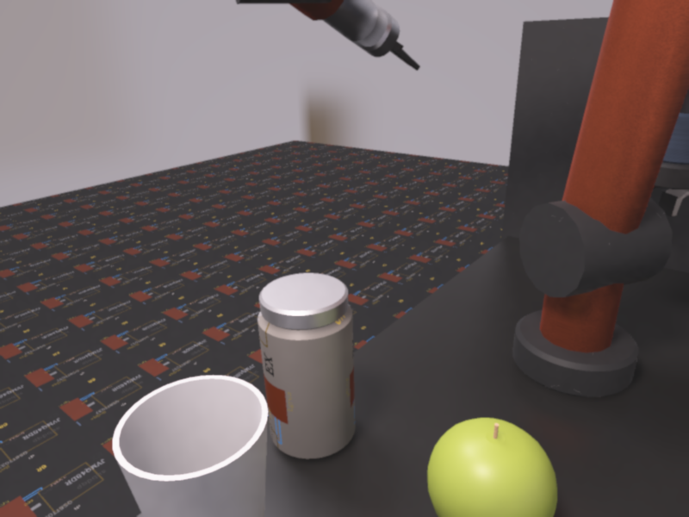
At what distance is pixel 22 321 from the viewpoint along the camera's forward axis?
2295mm

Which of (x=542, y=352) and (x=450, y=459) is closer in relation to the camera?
(x=450, y=459)

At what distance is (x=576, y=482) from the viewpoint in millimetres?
366

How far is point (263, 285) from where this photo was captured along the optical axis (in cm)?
256.8

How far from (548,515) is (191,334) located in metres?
2.02

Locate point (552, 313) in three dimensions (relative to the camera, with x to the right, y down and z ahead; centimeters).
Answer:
(19.4, 5.1, 46.4)

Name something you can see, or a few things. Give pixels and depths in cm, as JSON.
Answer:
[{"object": "jar", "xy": [307, 364], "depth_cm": 35.2}]

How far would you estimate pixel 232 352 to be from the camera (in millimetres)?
2011

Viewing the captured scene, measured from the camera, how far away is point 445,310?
1.983 ft

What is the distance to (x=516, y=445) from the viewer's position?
0.999 ft

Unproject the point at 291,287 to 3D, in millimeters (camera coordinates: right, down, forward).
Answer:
(-40, 22, 375)

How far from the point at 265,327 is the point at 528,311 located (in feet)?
1.20

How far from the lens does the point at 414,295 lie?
2.42 m

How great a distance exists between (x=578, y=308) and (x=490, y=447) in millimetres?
196

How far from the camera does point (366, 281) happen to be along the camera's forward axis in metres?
2.58

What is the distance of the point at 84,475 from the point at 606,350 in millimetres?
1511

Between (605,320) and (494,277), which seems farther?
(494,277)

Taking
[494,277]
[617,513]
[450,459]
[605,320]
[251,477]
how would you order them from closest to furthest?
[251,477] → [450,459] → [617,513] → [605,320] → [494,277]
